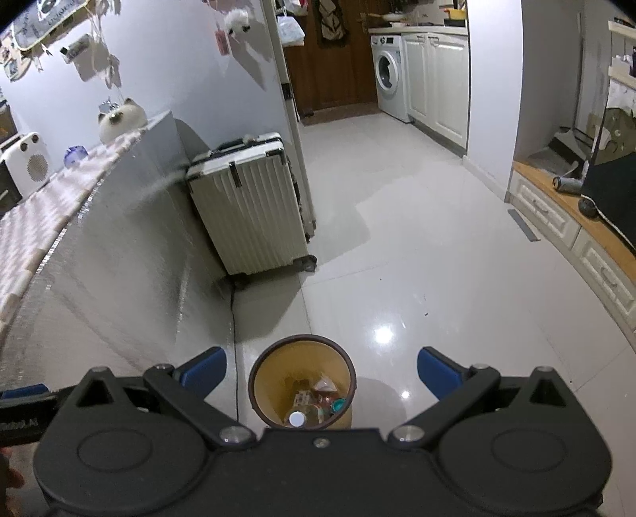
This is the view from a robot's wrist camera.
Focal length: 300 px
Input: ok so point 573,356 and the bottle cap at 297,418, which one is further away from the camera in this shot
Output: point 573,356
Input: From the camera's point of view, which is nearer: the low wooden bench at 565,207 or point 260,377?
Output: point 260,377
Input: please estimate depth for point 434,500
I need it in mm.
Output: 37
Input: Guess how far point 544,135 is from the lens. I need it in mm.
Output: 1093
